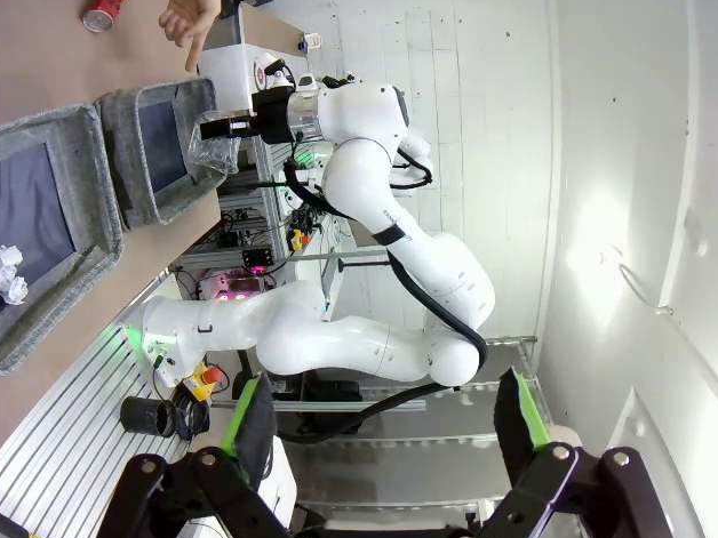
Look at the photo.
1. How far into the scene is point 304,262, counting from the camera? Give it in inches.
81.0 inches
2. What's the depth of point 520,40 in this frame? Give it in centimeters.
277.3 centimeters
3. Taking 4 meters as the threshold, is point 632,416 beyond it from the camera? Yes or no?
no
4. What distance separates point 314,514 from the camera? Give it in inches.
91.2 inches
